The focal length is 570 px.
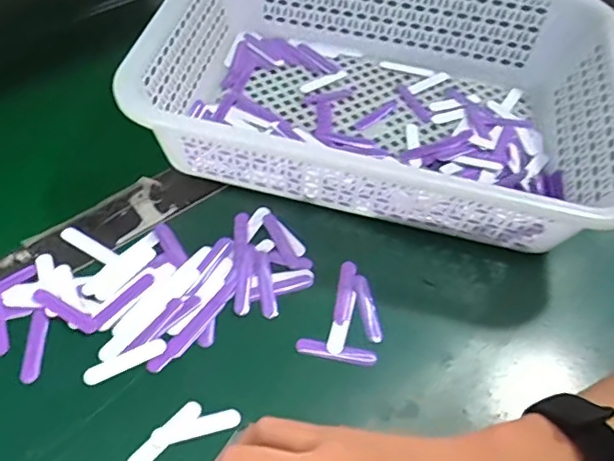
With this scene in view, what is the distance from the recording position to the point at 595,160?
0.432m

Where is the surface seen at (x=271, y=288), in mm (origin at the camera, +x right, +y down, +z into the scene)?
(-25, 40, 392)

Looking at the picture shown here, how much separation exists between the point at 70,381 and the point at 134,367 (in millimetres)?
38

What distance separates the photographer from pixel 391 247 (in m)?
0.427

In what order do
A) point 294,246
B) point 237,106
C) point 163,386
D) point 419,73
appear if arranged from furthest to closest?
point 419,73 → point 237,106 → point 294,246 → point 163,386

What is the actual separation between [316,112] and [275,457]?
1.052 feet

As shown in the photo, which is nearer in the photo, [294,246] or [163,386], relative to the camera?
[163,386]

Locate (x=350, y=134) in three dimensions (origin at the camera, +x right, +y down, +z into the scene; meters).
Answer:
(0.038, -0.083, 0.497)

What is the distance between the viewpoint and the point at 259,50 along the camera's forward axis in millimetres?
551

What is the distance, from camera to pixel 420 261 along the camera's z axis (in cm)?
42.3

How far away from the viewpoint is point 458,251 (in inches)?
16.86

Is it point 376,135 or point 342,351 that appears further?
point 376,135

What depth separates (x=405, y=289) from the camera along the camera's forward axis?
1.339 ft

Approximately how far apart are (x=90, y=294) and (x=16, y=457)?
10.7 cm

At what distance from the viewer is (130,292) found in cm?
37.8

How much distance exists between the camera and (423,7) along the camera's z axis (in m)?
0.536

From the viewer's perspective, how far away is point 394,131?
50.2 cm

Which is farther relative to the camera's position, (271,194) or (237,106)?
(237,106)

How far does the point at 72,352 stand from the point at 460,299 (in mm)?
264

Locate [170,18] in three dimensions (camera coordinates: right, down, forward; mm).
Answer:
(-107, -164, 438)

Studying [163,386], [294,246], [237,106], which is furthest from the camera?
[237,106]

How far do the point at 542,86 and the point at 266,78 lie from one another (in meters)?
0.258

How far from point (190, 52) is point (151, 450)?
31.5cm
